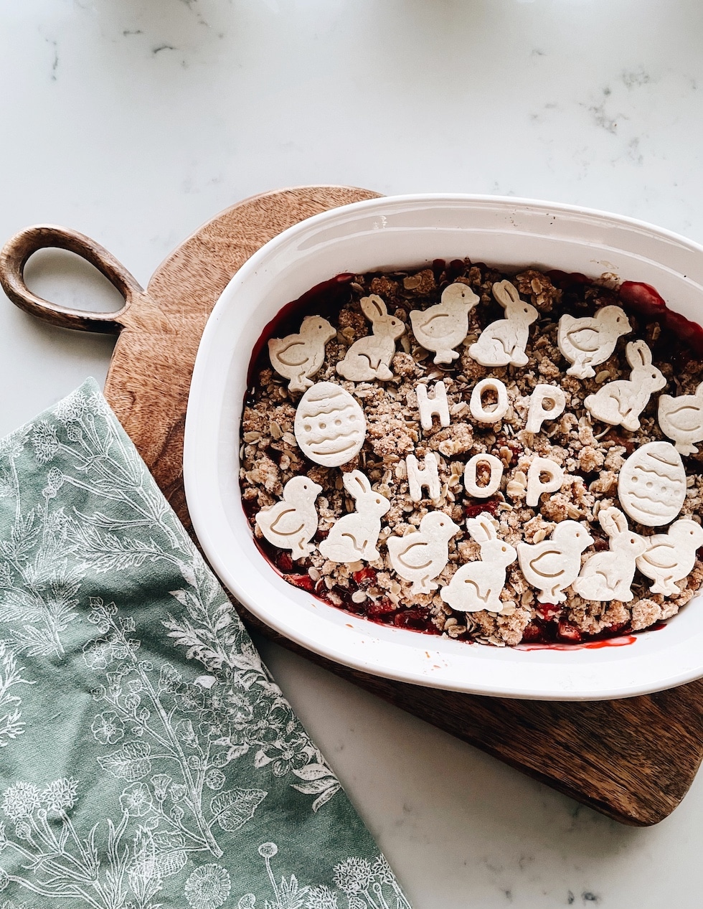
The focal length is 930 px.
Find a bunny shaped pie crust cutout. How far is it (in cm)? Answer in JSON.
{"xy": [482, 571], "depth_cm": 42.9}
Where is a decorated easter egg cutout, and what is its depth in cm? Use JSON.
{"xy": [653, 484], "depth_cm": 43.7}
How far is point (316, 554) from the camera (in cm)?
44.0
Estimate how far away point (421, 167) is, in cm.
49.1
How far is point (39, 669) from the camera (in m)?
0.443
